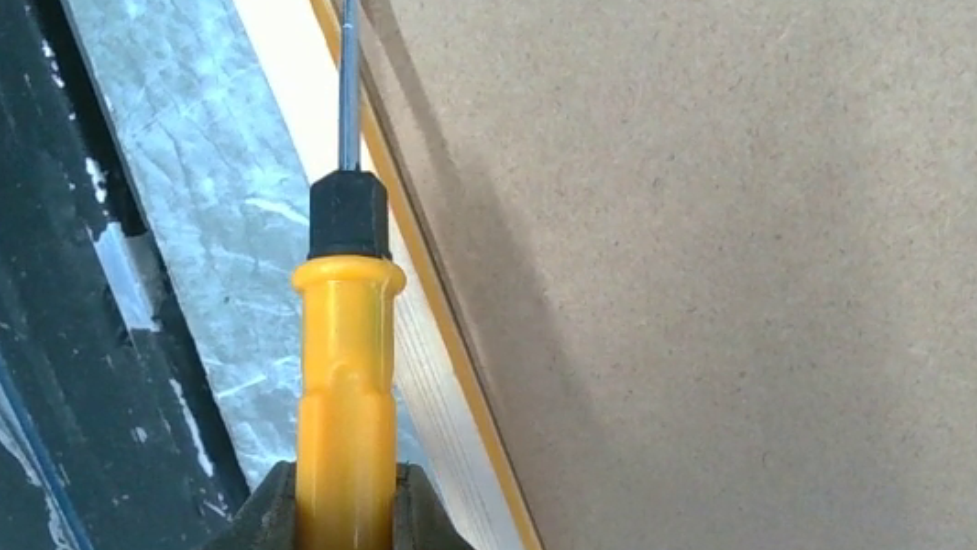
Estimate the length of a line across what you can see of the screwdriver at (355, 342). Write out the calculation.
Real size ≈ 1.5 cm
Edges: (303, 342), (393, 342)
Size in the image = 393 - 303 = 90 px
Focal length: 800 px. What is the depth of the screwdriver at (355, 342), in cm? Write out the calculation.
Distance = focal length × real size / size in the image = 800 × 1.5 / 90 = 13.3 cm
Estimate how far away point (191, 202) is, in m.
0.195
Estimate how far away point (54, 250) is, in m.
0.214
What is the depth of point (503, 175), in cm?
15.6
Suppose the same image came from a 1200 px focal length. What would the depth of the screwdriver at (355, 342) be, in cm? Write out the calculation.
Distance = focal length × real size / size in the image = 1200 × 1.5 / 90 = 20.0 cm
